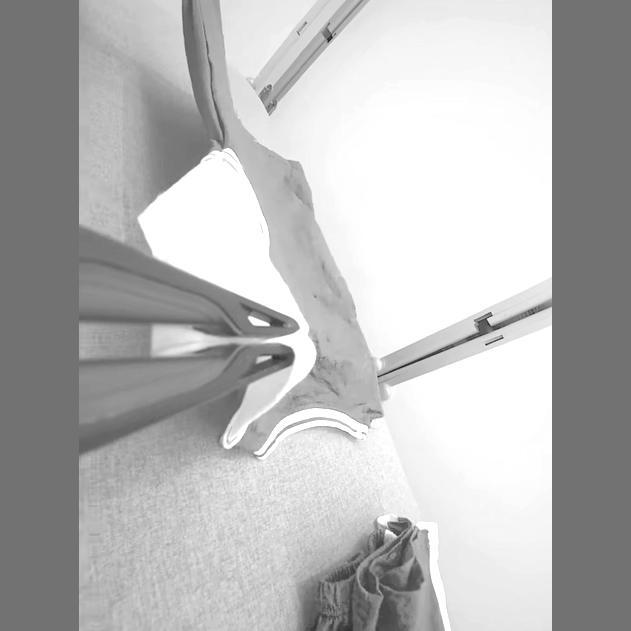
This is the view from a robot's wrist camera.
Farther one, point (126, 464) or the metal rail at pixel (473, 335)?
metal rail at pixel (473, 335)

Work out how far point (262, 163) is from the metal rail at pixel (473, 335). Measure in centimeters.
52.9

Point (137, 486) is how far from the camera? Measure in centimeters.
17.0

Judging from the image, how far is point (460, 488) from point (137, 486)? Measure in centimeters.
65.9

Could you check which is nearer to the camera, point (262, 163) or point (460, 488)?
point (262, 163)

